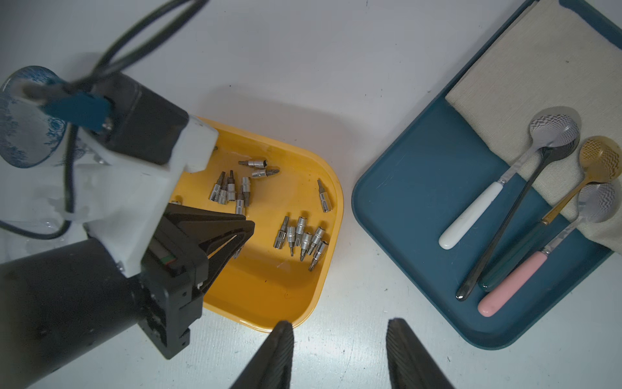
(1) How big is the gap between the gripper tips and the blue tray at (420, 188)?
(A) 0.340 meters (B) 0.202 meters
Solution: (B)
(2) How big is the gap between the gripper tips and the cream cloth at (538, 67)?
(A) 0.177 meters (B) 0.311 meters
Solution: (B)
